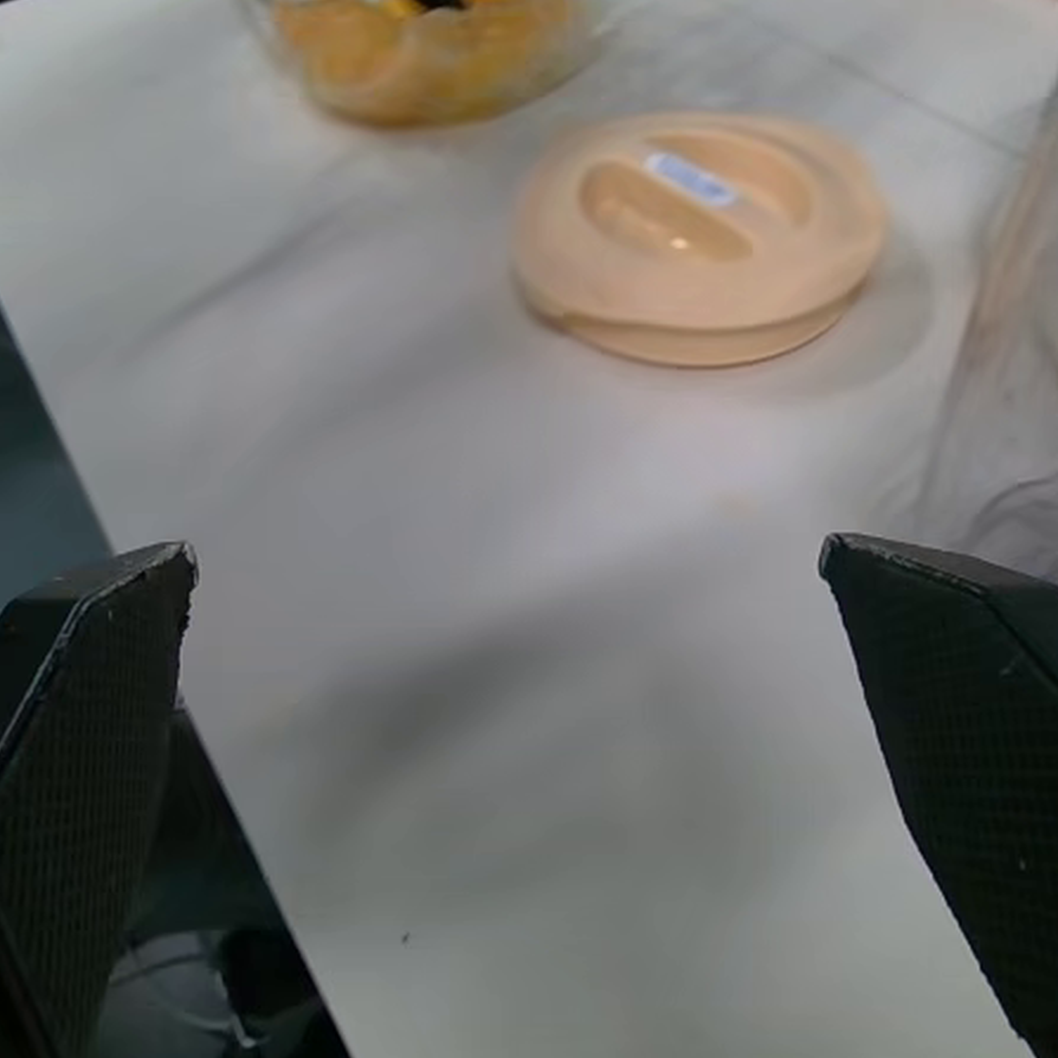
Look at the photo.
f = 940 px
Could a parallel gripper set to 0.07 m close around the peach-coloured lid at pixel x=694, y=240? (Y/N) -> N.
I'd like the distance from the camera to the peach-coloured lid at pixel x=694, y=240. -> 0.339 m.
